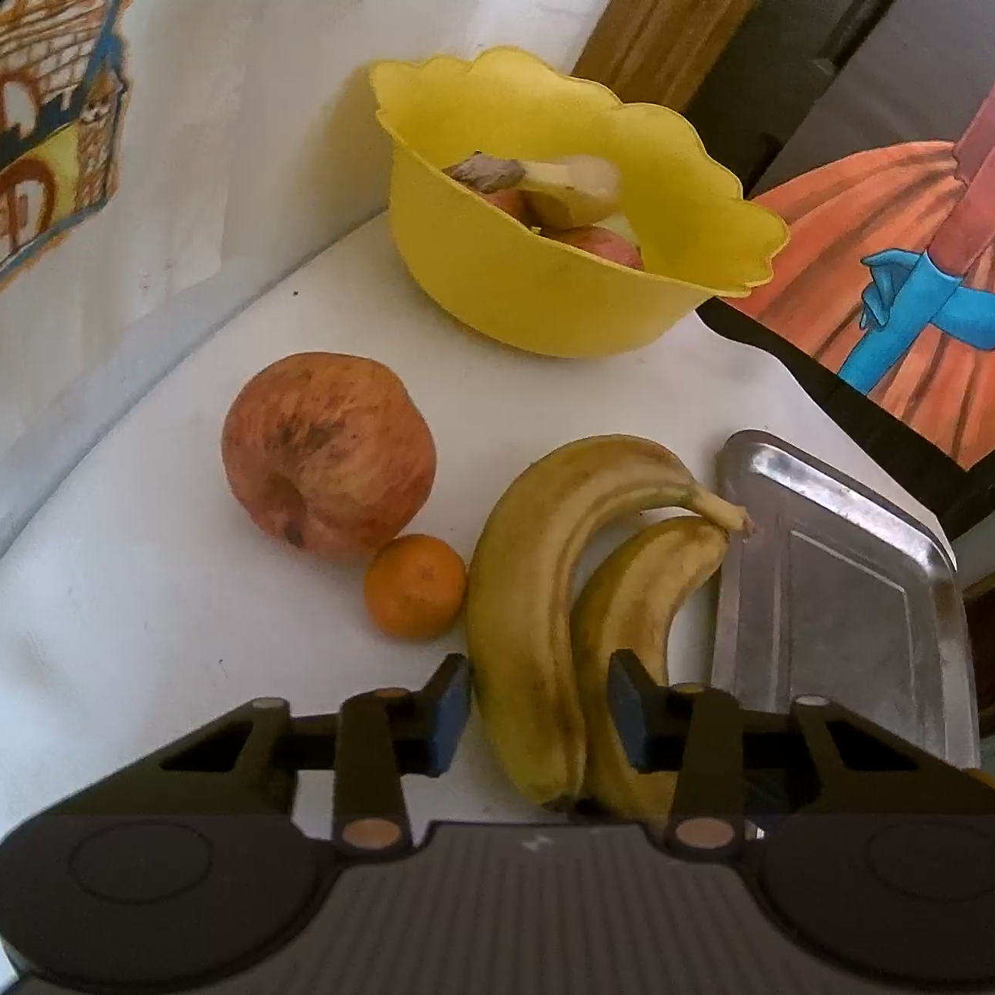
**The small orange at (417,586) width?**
32 mm.

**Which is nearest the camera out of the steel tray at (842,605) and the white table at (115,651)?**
The white table.

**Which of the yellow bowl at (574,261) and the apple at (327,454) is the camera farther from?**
The yellow bowl.

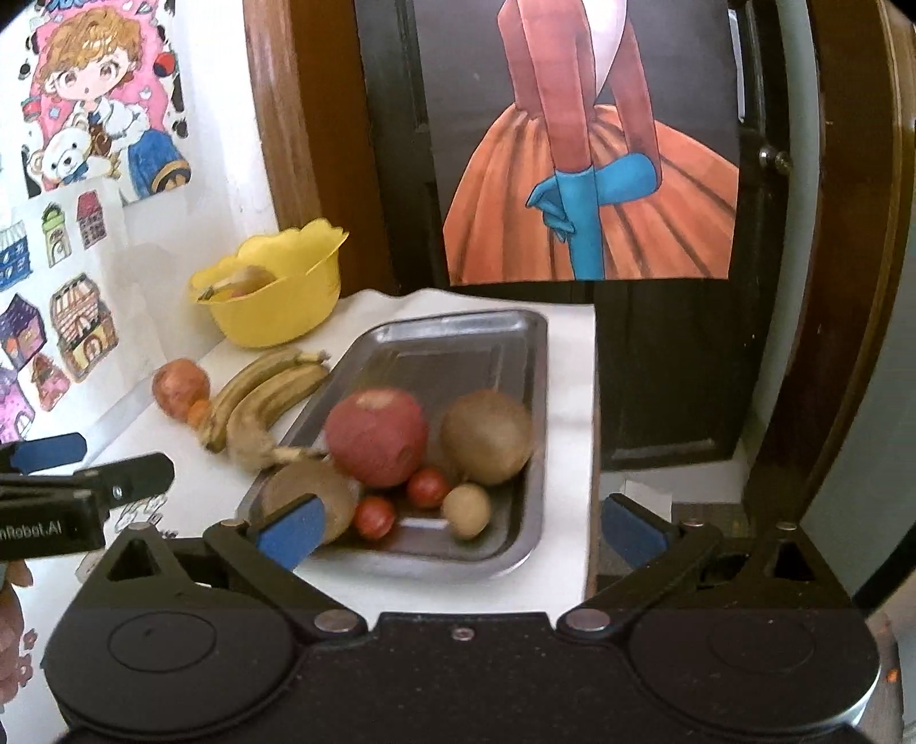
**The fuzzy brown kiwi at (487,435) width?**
58 mm.

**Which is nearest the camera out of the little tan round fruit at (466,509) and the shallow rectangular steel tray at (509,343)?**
The little tan round fruit.

